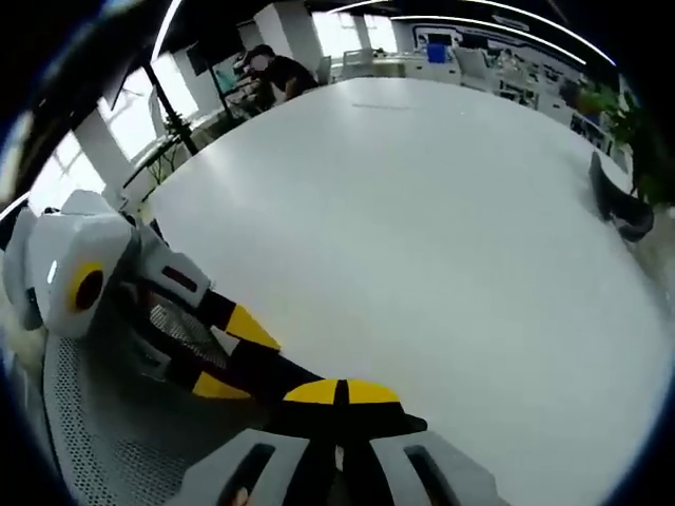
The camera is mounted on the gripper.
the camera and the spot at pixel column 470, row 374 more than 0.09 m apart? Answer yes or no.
yes

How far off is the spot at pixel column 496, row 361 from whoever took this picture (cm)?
12.2 cm

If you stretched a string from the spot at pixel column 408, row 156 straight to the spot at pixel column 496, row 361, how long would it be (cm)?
27.7 cm

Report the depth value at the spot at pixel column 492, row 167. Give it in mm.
238 mm

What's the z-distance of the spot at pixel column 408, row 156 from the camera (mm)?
276 mm

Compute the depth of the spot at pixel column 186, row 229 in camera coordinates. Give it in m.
0.298 m

